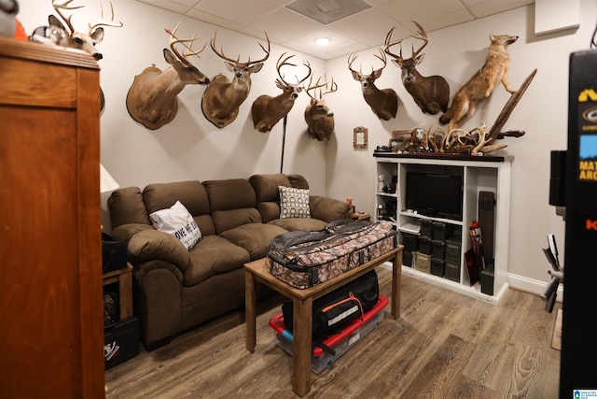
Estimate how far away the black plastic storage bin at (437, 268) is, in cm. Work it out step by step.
Edges: (437, 258), (437, 276)
True span: about 19.0 cm
Apparent span = 276 - 258 = 18 px
Focal length: about 320 px
Depth = focal length * true span / apparent span = 320 * 19.0 / 18 = 337.8 cm
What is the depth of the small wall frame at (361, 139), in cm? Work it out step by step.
Edges: (360, 126), (360, 150)
True span: about 33.7 cm
Apparent span = 150 - 126 = 24 px
Depth = focal length * true span / apparent span = 320 * 33.7 / 24 = 449.3 cm
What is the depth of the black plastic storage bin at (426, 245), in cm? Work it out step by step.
Edges: (425, 236), (425, 254)
True span: about 19.3 cm
Apparent span = 254 - 236 = 18 px
Depth = focal length * true span / apparent span = 320 * 19.3 / 18 = 343.1 cm
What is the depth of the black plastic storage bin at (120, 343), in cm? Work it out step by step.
Edges: (136, 317), (105, 369)
True span: about 40.0 cm
Apparent span = sqrt((136 - 105)^2 + (369 - 317)^2) = 61 px
Depth = focal length * true span / apparent span = 320 * 40.0 / 61 = 209.8 cm
